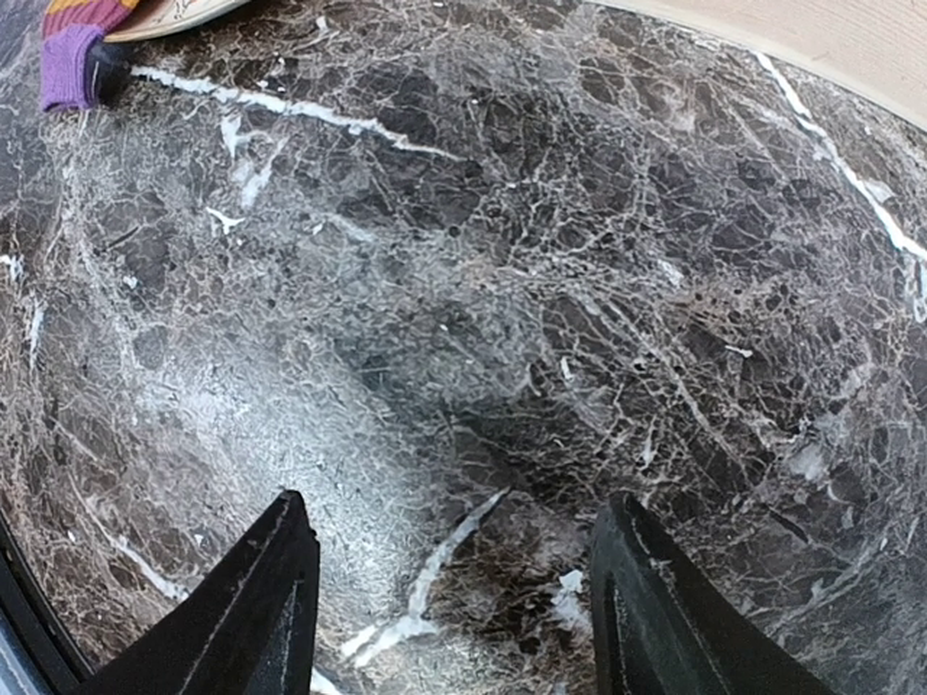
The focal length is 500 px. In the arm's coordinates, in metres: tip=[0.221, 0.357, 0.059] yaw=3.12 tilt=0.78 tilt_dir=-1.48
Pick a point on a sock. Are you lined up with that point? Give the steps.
Sock: pixel (76, 25)
Going straight down, the gripper lands at: (478, 492)
Gap right in the image: about -0.173 m
Gap up in the image: about 0.185 m
Image right, in the arm's axes = (cos(yaw), sin(yaw)) = (cos(3.12), sin(3.12)) = (-1.000, 0.022)
Image up, in the arm's axes = (-sin(yaw), cos(yaw)) = (-0.022, -1.000)
Move = gap right * image right + gap up * image up = -0.173 * (-1.000, 0.022) + 0.185 * (-0.022, -1.000) = (0.169, -0.189) m
Goal = tip + move = (0.221, 0.357) + (0.169, -0.189) = (0.390, 0.168) m
Distance to move = sqrt(0.169^2 + (-0.189)^2) = 0.254 m
Lined up (within 0.02 m)? 0.254 >= 0.02, so no
